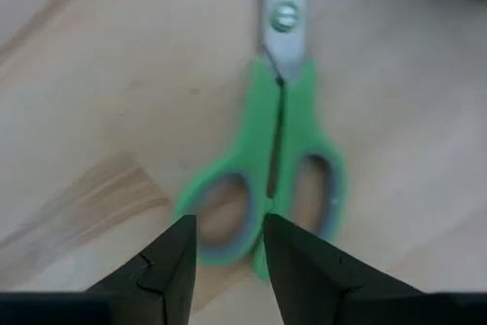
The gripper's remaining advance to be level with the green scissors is 3 cm.
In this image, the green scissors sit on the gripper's right.
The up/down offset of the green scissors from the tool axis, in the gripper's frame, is 3 cm up.
